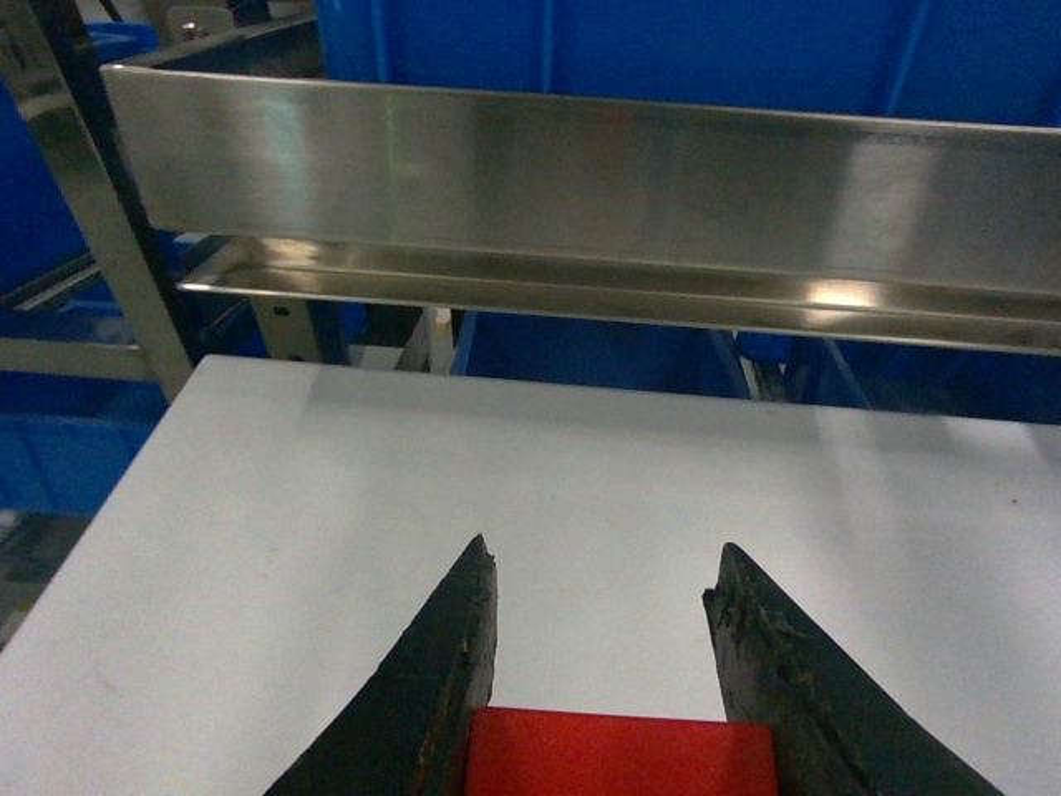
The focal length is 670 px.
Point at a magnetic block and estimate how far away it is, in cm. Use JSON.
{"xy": [622, 755], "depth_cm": 6.8}
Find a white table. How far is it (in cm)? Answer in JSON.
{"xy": [499, 481], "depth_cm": 36.0}
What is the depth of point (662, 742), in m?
0.070
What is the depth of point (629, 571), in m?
0.324
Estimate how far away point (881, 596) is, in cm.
31.9
